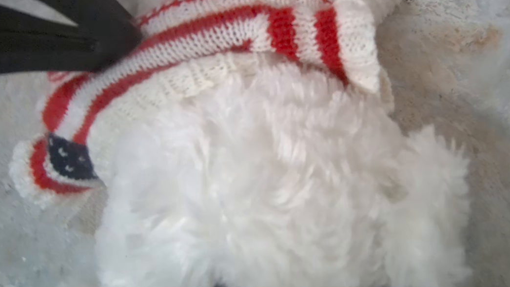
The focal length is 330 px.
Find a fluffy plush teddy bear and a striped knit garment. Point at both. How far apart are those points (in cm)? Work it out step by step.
Fluffy plush teddy bear: at (275, 194), depth ≈ 8.1 cm
Striped knit garment: at (220, 31), depth ≈ 10.6 cm
Offset in the image plane ≈ 4.7 cm
Depth offset = 10.6 − 8.1 = 2.5 cm
Distance = √(offset in the image plane² + depth offset²) = √(4.7² + 2.5²) = 5.3 cm
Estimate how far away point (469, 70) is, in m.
0.164
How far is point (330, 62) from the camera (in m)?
0.105
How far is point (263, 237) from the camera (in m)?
0.078
